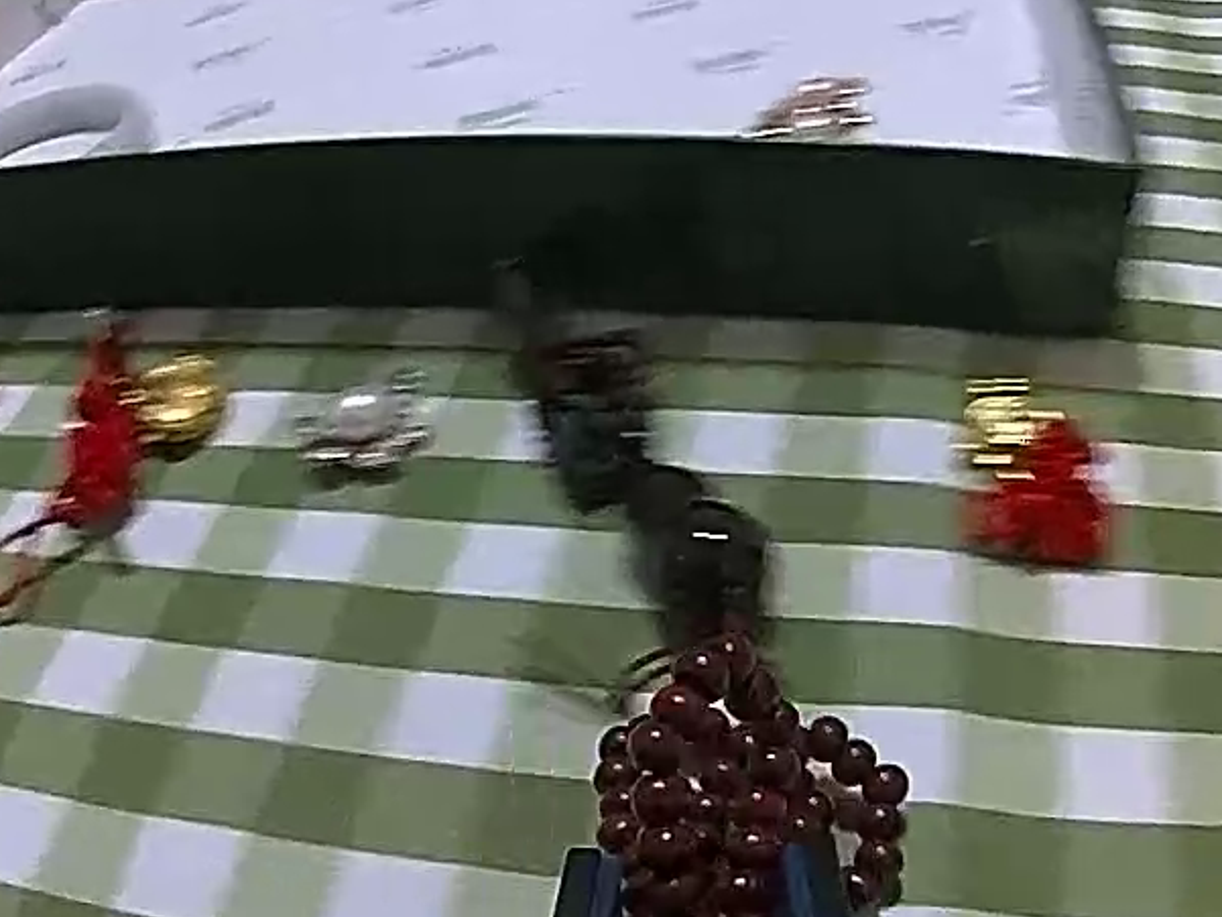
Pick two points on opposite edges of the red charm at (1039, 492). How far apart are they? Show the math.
Actual span ~ 2.1 cm
Opposite edges: (1039, 423), (1039, 562)
Span in pixels = 562 - 423 = 139 px
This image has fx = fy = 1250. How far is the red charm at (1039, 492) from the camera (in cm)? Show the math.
Depth = focal length * actual span / span in pixels = 1250 * 2.1 / 139 = 18.9 cm
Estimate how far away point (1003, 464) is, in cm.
18.9
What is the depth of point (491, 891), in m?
0.14
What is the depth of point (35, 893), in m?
0.14
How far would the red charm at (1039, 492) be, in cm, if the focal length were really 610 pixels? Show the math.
Depth = focal length * actual span / span in pixels = 610 * 2.1 / 139 = 9.2 cm
